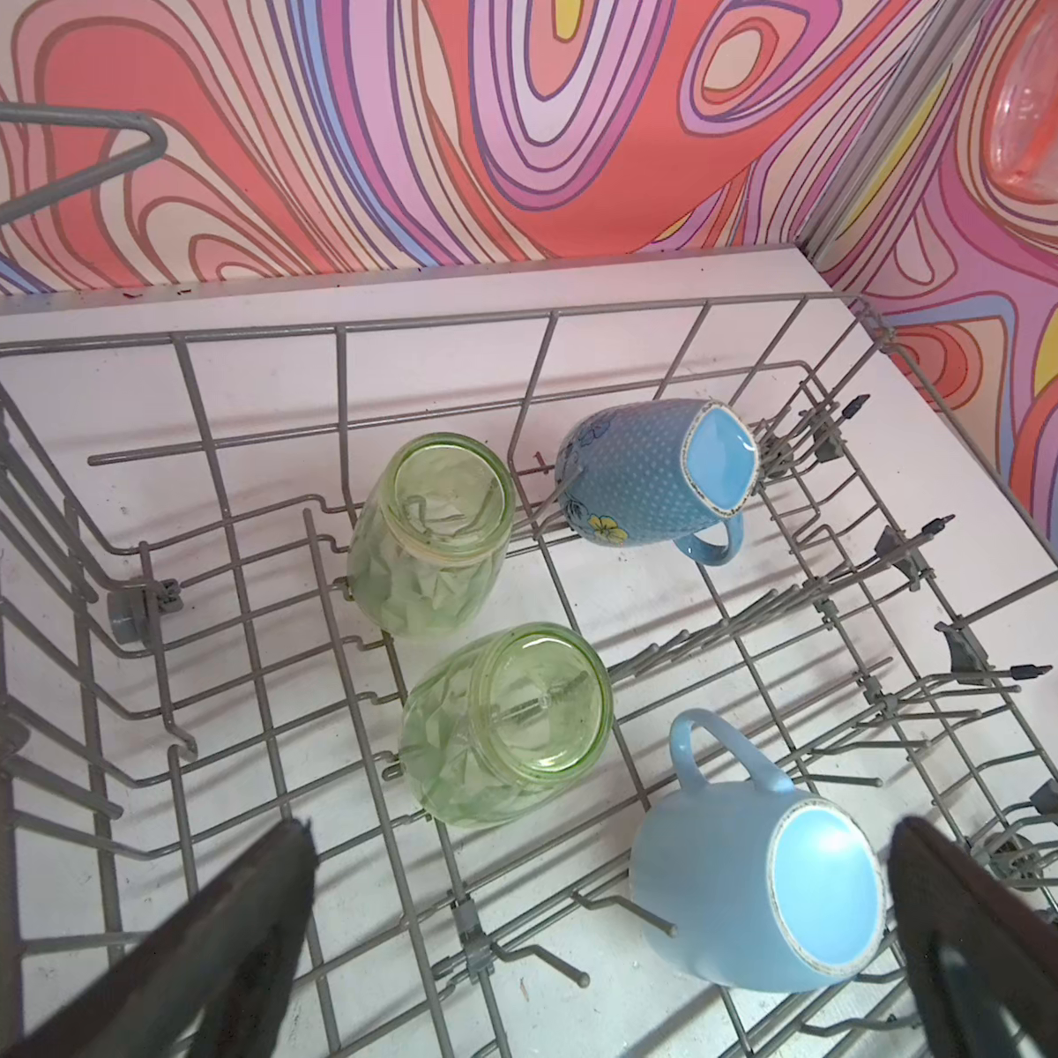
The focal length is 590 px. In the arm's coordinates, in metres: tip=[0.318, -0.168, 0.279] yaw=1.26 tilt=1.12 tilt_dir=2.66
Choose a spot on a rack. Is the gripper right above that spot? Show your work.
Rack: at (139, 651)
Spot straight below the gripper: (428, 939)
Offset right in the image ≈ -0.167 m
Offset up in the image ≈ 0.118 m
Image right, in the arm's axes = (cos(yaw), sin(yaw)) = (cos(1.26), sin(1.26)) = (0.306, 0.952)
Image up, in the arm's axes = (-sin(yaw), cos(yaw)) = (-0.952, 0.306)
Move = offset right × image right + offset up × image up = -0.167 × (0.306, 0.952) + 0.118 × (-0.952, 0.306) = (-0.163, -0.123) m
Target = tip + move = (0.318, -0.168) + (-0.163, -0.123) = (0.155, -0.291) m
Distance to move = √((-0.163)² + (-0.123)²) = 0.204 m
Lined up (within 0.02 m)? 0.204 ≥ 0.02, so no
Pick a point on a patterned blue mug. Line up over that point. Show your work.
Patterned blue mug: at (657, 465)
Spot straight below the gripper: (428, 939)
Offset right in the image ≈ 0.068 m
Offset up in the image ≈ 0.178 m
Image right, in the arm's axes = (cos(yaw), sin(yaw)) = (cos(1.26), sin(1.26)) = (0.306, 0.952)
Image up, in the arm's axes = (-sin(yaw), cos(yaw)) = (-0.952, 0.306)
Move = offset right × image right + offset up × image up = 0.068 × (0.306, 0.952) + 0.178 × (-0.952, 0.306) = (-0.149, 0.119) m
Target = tip + move = (0.318, -0.168) + (-0.149, 0.119) = (0.169, -0.049) m
Distance to move = √((-0.149)² + 0.119²) = 0.191 m
Lined up before the move (within 0.02 m)? 0.191 ≥ 0.02, so no
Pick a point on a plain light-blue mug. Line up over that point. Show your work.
Plain light-blue mug: at (756, 868)
Spot straight below the gripper: (428, 939)
Offset right in the image ≈ 0.111 m
Offset up in the image ≈ 0.017 m
Image right, in the arm's axes = (cos(yaw), sin(yaw)) = (cos(1.26), sin(1.26)) = (0.306, 0.952)
Image up, in the arm's axes = (-sin(yaw), cos(yaw)) = (-0.952, 0.306)
Move = offset right × image right + offset up × image up = 0.111 × (0.306, 0.952) + 0.017 × (-0.952, 0.306) = (0.018, 0.111) m
Target = tip + move = (0.318, -0.168) + (0.018, 0.111) = (0.336, -0.057) m
Distance to move = √(0.018² + 0.111²) = 0.112 m
Lined up before the move (within 0.02 m)? 0.112 ≥ 0.02, so no
